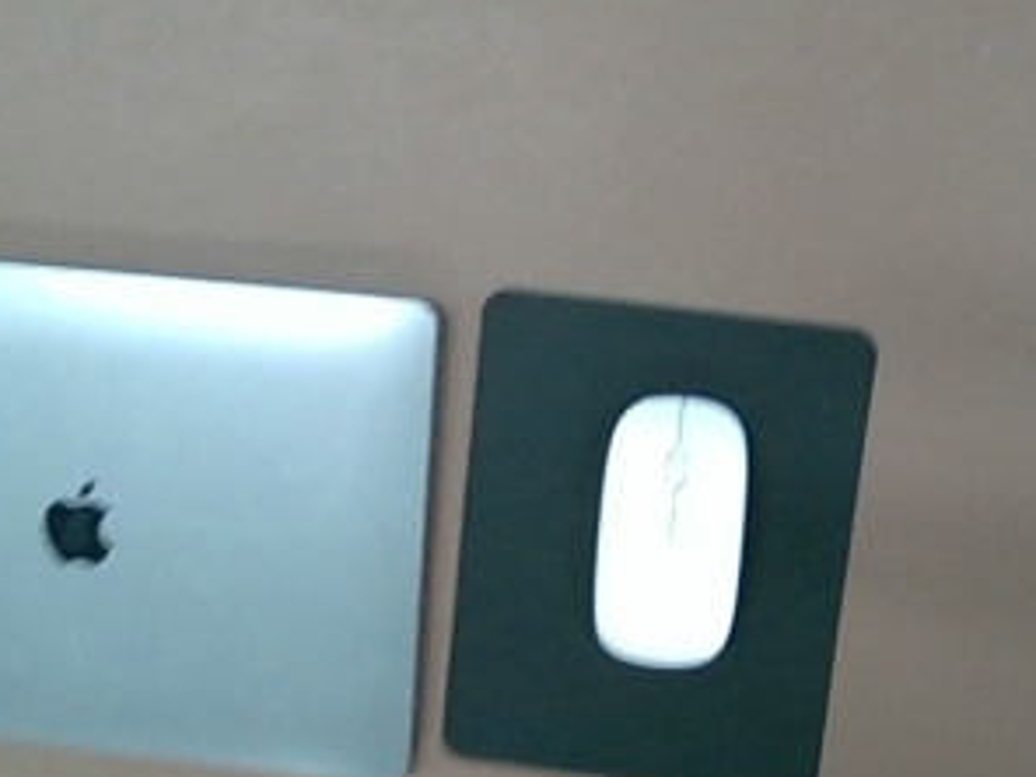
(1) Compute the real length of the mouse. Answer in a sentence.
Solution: I'd say 11.4cm.
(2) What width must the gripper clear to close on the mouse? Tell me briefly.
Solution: Around 5.9cm, I'd say.
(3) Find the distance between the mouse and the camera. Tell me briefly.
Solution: Looks like 55.1cm.
